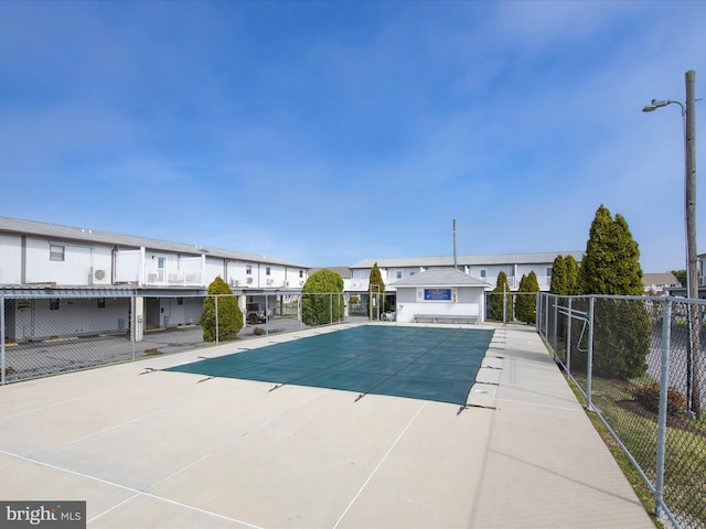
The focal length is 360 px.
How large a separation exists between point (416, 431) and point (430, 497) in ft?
5.11

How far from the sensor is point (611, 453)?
4.09 m

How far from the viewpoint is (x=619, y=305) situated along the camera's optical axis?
807cm

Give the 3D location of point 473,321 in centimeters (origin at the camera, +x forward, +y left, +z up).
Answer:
(2217, -751, -353)

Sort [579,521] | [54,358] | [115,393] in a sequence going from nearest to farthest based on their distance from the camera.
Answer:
[579,521] < [115,393] < [54,358]

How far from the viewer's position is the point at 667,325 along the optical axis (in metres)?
2.98

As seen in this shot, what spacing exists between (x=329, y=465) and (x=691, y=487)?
11.7ft

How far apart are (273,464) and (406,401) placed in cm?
282

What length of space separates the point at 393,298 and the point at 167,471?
3354cm

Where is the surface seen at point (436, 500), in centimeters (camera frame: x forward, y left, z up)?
(303, -71, -201)

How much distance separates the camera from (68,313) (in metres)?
18.8

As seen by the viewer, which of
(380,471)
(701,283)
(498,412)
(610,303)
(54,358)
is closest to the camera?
(380,471)

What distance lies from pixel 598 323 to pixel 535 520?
703 cm

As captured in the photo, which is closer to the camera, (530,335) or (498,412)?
(498,412)

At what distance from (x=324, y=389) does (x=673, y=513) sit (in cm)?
494

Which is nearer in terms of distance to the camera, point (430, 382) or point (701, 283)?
point (430, 382)

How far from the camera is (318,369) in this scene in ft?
27.7

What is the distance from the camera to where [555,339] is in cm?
947

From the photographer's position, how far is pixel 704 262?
99.0 ft

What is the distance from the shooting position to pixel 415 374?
7945 mm

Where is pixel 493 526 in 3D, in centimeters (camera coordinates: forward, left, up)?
(269, -106, -198)

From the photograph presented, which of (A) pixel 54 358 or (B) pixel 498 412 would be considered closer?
(B) pixel 498 412

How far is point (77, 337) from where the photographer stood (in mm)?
18922
